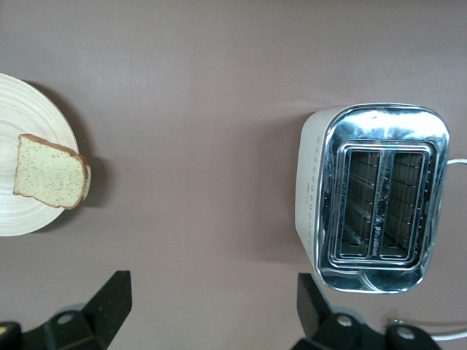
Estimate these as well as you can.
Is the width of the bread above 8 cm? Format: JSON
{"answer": true}
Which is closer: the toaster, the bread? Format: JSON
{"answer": "toaster"}
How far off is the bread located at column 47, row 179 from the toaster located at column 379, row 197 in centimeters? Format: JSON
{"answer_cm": 55.1}
